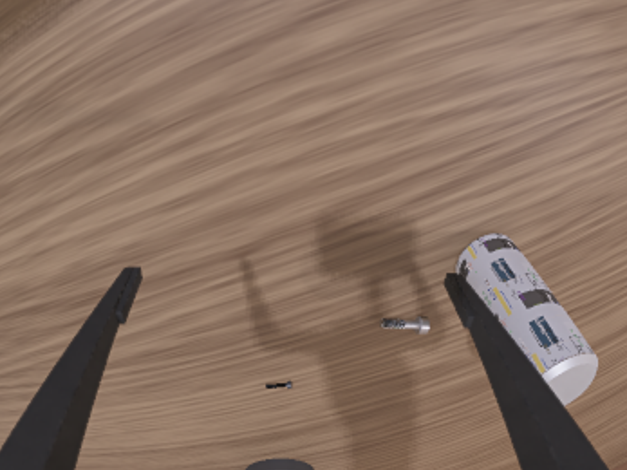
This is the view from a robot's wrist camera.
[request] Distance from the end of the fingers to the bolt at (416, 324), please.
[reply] Approximately 22.1 centimeters.
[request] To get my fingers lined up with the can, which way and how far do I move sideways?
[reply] 14.4 centimeters to the right.
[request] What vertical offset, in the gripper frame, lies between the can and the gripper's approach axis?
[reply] 7.2 centimeters down.
